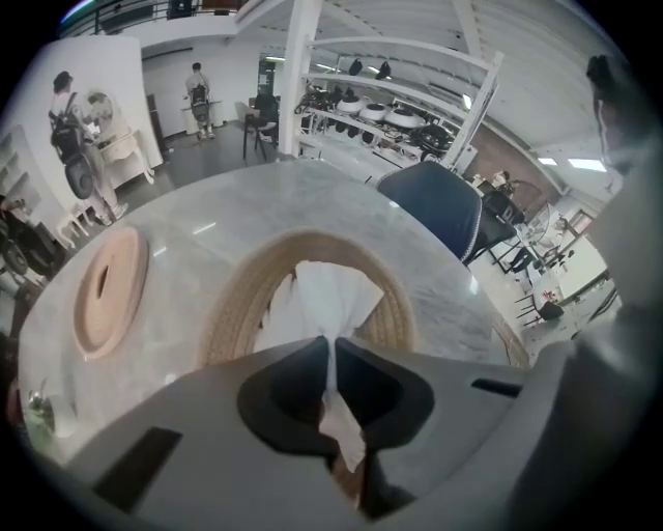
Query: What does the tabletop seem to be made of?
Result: It seems to be made of grey marble or a marble-look stone.
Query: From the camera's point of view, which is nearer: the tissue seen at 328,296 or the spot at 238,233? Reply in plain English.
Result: Closer: the tissue seen at 328,296
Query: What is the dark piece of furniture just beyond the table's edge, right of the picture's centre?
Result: It is a dark chair with a curved back.
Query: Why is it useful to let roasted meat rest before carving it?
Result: Resting helps the meat hold on to more of its juices when it is cut.
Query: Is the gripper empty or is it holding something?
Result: It is holding a piece of thin white material between its jaws.
